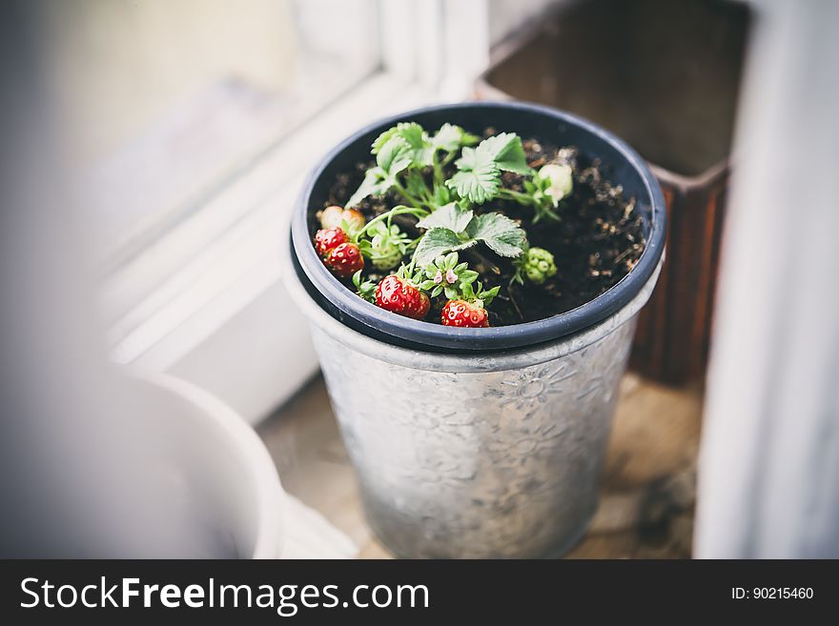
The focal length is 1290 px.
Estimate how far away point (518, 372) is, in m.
0.520
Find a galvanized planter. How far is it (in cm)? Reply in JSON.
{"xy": [478, 389], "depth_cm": 52.5}
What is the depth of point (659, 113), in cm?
76.6
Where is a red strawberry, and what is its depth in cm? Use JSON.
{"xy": [401, 297], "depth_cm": 51.9}
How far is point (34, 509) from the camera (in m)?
0.461
